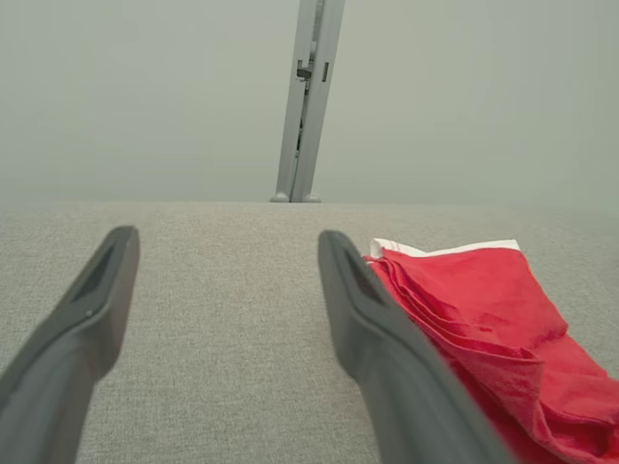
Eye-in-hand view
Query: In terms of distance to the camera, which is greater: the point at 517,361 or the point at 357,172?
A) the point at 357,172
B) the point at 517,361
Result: A
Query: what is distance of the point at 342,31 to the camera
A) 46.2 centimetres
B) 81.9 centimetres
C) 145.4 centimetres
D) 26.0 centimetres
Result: B
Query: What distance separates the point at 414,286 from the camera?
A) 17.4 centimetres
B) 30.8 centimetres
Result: B
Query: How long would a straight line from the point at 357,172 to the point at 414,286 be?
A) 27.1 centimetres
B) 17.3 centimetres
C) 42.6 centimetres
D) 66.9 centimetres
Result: D
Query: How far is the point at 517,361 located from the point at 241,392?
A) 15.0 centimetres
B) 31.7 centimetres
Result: A
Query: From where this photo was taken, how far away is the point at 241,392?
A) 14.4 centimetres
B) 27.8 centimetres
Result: B
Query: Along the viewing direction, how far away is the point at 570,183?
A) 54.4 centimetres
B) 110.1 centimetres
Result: B
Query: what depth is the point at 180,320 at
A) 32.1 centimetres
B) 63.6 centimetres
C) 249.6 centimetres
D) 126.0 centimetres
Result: A
